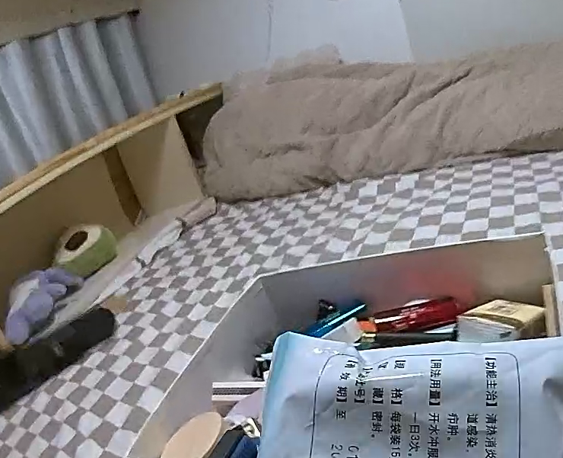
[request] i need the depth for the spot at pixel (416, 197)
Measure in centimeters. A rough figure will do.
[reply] 85 cm
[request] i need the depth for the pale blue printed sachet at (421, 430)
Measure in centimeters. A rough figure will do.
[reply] 9 cm
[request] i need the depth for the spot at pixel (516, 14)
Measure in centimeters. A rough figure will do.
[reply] 103 cm
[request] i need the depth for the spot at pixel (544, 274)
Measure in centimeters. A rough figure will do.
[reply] 37 cm
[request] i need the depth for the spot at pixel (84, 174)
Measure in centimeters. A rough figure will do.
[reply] 124 cm
